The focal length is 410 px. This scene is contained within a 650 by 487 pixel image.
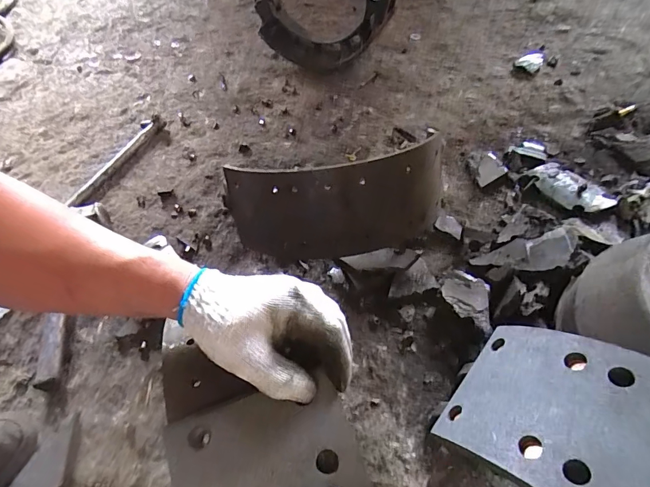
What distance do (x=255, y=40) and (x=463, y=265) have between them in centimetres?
92.8

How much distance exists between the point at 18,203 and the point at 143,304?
5.11 inches

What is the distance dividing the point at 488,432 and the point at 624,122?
2.446 ft

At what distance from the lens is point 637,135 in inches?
29.34

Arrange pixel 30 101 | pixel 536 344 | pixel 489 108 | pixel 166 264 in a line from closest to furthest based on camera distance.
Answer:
pixel 166 264
pixel 536 344
pixel 489 108
pixel 30 101

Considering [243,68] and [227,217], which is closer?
[227,217]

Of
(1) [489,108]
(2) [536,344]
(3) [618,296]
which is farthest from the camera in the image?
(1) [489,108]

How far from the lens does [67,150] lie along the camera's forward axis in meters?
0.892

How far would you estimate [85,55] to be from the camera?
1.257 meters

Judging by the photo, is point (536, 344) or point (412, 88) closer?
point (536, 344)

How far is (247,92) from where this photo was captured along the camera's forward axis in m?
0.962

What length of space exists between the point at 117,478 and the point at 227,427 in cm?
23.4

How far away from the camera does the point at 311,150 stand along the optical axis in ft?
2.515

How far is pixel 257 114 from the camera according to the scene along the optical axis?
2.940ft

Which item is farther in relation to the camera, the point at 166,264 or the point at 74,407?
the point at 74,407

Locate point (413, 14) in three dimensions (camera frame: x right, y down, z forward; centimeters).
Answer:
(27.9, -72.9, 128.2)

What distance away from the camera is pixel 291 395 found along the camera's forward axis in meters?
0.294

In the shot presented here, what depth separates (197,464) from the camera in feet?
0.957

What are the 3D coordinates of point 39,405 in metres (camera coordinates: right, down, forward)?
(-0.362, 0.204, 0.513)

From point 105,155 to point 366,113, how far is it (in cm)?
56.4

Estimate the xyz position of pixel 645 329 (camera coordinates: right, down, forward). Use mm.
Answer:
(297, 79, 379)

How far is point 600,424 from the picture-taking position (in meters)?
0.291

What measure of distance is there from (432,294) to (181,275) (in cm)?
35.0
